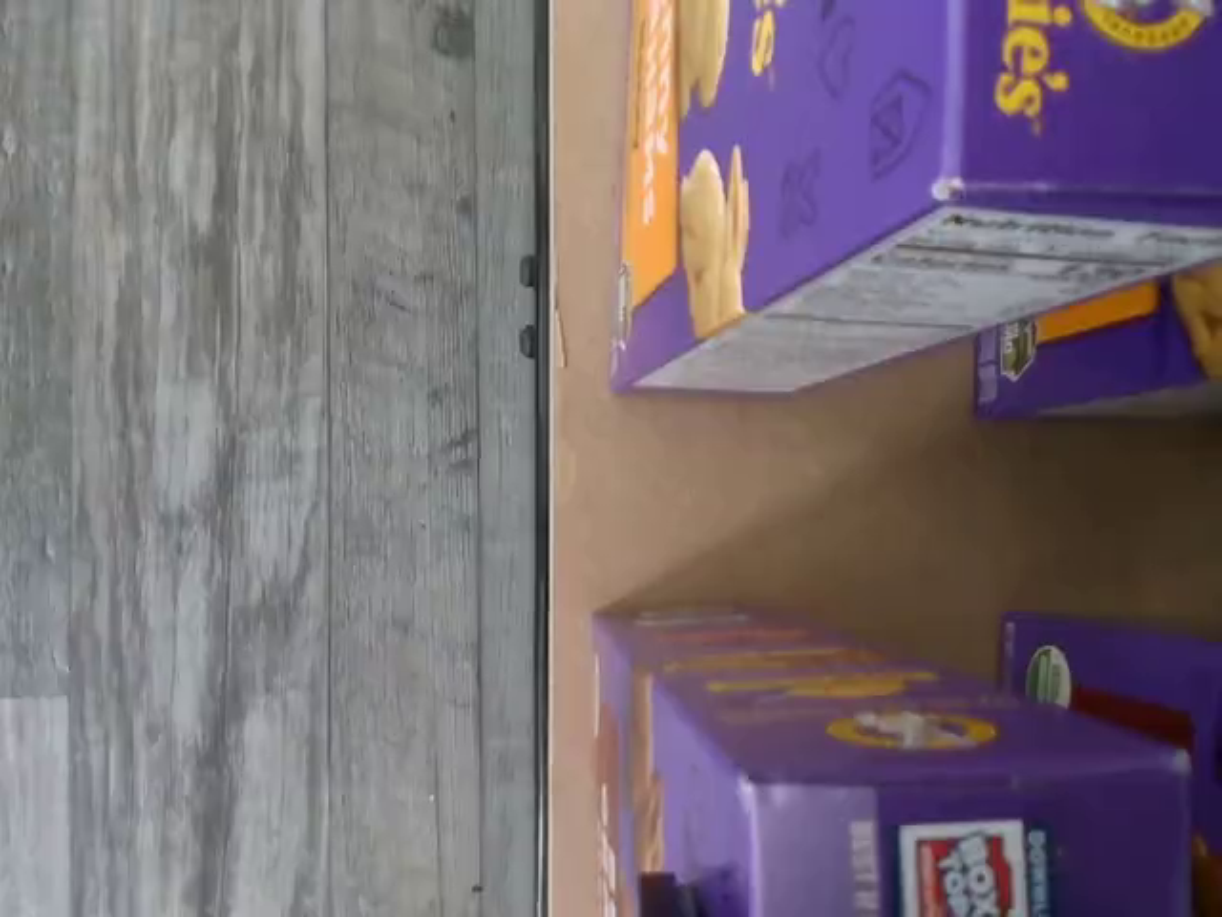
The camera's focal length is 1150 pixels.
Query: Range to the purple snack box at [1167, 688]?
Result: 25.6 centimeters.
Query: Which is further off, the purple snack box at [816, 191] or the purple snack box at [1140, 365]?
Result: The purple snack box at [1140, 365].
